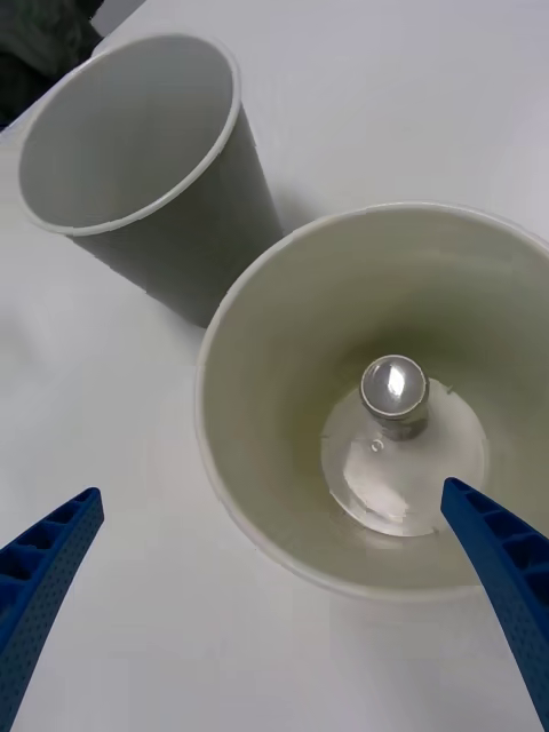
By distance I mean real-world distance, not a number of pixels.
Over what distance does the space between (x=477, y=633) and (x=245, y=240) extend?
0.39m

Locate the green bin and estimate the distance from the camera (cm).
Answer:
(245, 459), 27.7 cm

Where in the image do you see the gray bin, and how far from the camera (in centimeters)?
(138, 148), 45.3 centimeters

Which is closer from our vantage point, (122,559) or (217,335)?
(217,335)

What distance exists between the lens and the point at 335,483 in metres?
0.42

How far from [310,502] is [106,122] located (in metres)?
0.39

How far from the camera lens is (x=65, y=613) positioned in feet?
1.52

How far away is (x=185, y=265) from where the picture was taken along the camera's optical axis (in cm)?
39.9

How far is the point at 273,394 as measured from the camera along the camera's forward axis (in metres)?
0.33

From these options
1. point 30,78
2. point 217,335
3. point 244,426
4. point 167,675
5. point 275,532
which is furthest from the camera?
point 30,78

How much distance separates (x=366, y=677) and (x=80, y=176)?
0.51 m

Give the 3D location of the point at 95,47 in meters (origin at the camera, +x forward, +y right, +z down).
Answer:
(0.851, -0.334, -0.618)

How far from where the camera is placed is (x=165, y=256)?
378 mm

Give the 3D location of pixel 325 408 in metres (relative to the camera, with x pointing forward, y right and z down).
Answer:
(0.425, 0.052, 0.037)

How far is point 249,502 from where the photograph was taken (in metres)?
0.24

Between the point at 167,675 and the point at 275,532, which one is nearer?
the point at 275,532

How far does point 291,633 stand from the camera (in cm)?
39.9

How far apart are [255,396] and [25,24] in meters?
0.86

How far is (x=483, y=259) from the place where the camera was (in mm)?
258
